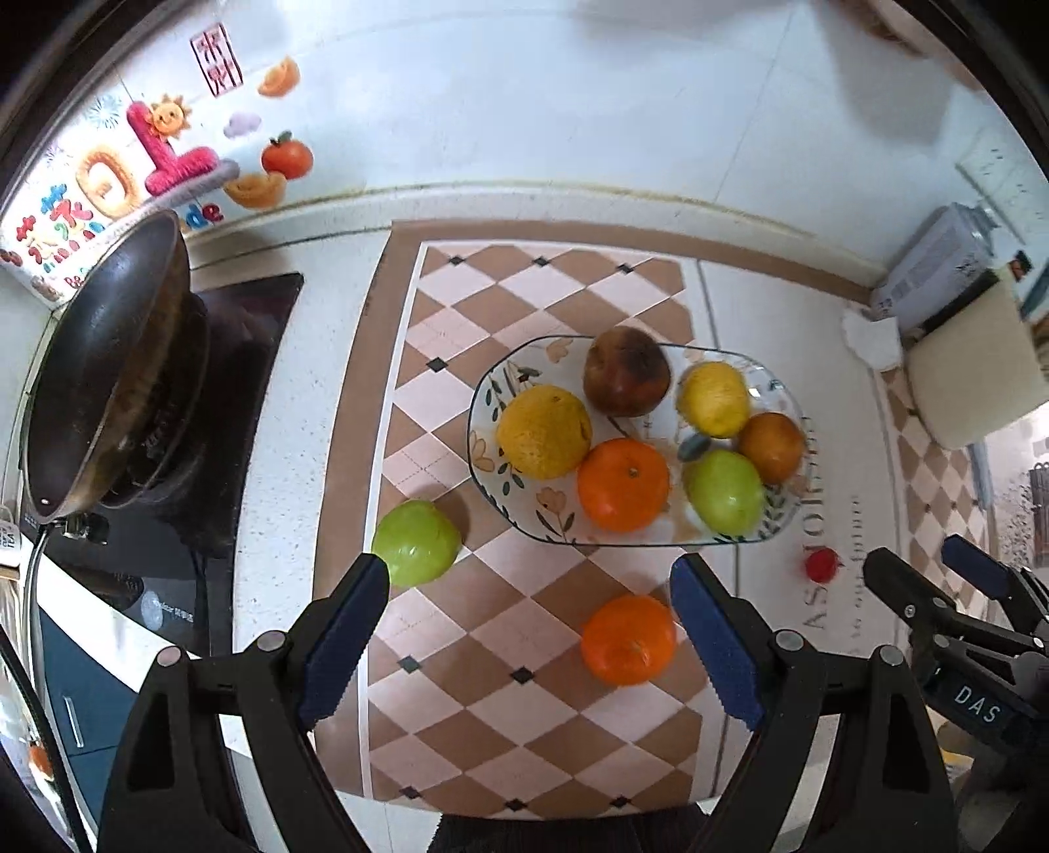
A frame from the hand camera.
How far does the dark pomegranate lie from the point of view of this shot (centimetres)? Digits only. 25.2
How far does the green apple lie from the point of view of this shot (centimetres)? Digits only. 24.4
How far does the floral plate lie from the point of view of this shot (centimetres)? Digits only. 26.3
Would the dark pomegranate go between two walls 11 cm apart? yes
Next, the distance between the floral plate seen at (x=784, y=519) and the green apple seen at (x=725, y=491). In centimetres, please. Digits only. 7.6
